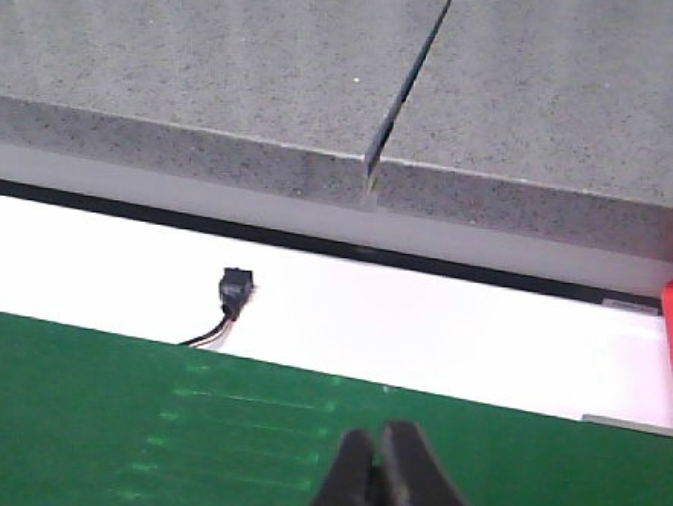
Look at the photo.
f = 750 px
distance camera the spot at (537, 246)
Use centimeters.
52.2
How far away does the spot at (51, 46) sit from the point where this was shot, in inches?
24.1
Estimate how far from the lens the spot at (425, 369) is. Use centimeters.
48.1
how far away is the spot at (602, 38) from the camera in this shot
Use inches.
26.4
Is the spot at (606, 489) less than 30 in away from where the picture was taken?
yes
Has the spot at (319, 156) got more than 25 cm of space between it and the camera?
yes
